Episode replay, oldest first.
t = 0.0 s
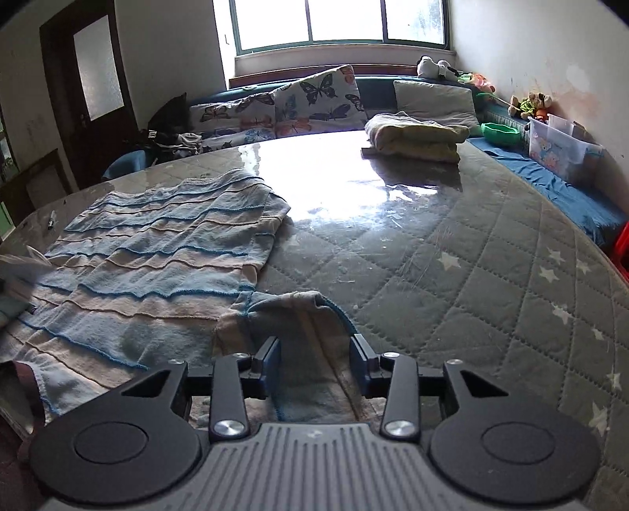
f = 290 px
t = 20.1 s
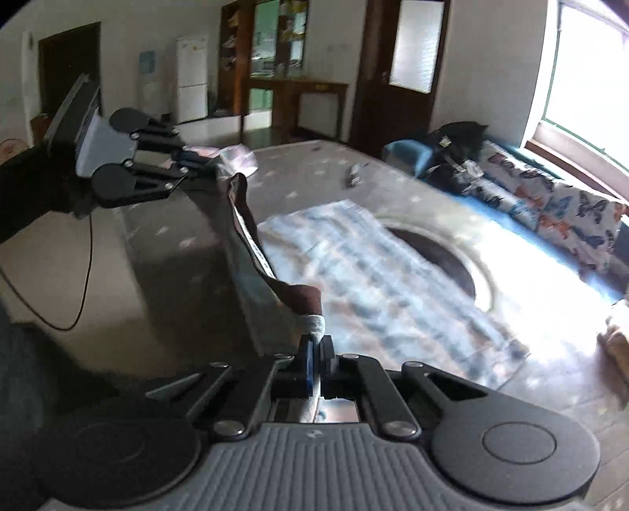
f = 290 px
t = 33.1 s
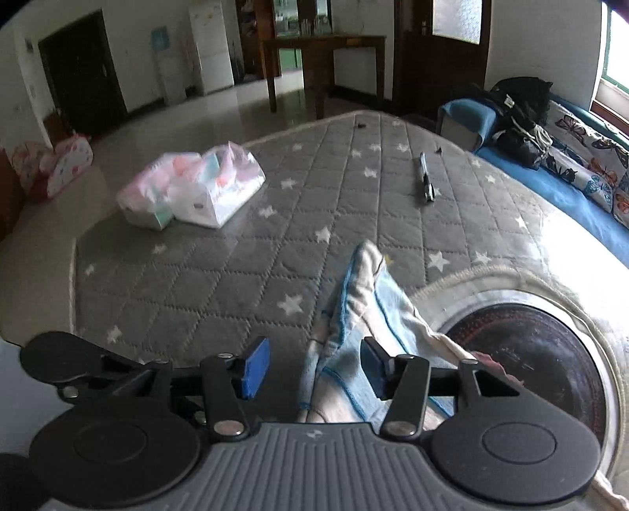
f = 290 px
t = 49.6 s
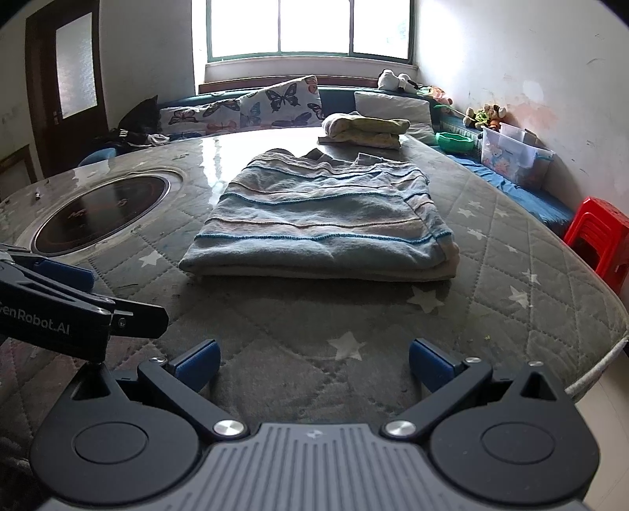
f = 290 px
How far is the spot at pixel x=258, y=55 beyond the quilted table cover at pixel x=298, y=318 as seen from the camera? ~2042 mm.
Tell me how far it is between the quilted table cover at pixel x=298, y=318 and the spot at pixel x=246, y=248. ~61 mm.
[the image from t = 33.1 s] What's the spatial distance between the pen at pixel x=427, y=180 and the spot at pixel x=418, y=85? ~2411 mm.
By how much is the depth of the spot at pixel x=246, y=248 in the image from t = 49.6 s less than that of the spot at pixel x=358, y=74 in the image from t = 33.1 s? 2201 mm.
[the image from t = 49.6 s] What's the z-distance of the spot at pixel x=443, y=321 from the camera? ~173 mm.
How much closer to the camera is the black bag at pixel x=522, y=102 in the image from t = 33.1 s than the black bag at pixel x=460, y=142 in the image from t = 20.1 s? 553 mm.
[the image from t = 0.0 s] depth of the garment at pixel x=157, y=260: ~272 mm.
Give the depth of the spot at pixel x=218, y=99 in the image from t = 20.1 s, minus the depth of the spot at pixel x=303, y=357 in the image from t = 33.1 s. 4078 mm.
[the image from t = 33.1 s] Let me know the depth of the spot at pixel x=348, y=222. ~341 mm.
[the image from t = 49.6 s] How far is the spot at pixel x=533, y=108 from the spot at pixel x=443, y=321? ~1959 mm.
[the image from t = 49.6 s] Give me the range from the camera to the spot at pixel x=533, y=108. ~1210 mm.
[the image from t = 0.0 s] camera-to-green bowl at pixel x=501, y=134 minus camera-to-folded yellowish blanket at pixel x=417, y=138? ~927 mm.
